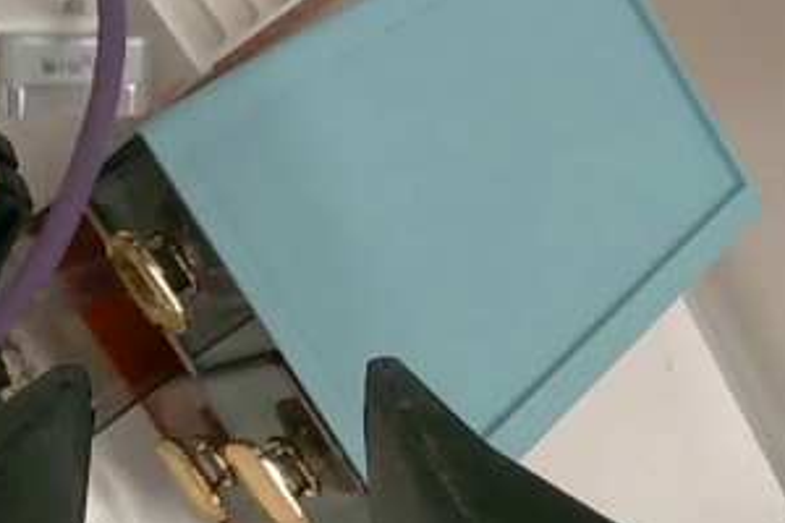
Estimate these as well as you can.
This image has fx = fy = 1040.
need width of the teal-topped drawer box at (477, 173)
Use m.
Probably around 0.160 m.

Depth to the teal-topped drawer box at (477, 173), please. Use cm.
That's 36.9 cm.

